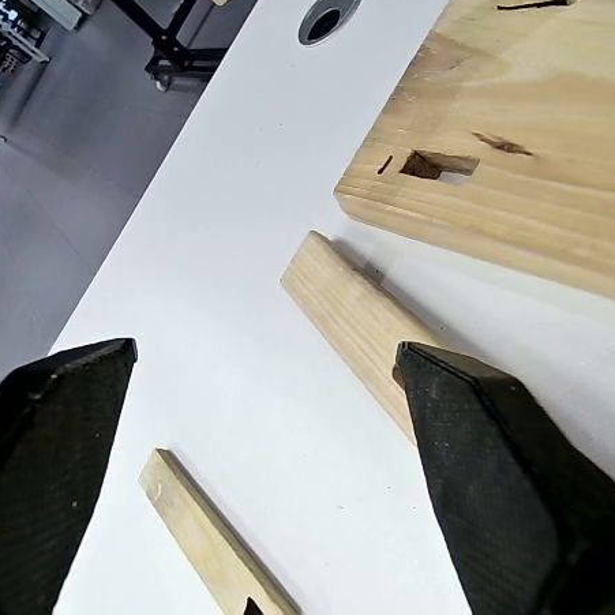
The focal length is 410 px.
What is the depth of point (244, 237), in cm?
30.2
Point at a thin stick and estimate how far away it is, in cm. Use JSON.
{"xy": [207, 540], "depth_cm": 21.7}
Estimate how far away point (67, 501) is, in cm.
6.8
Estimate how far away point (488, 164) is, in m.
0.17
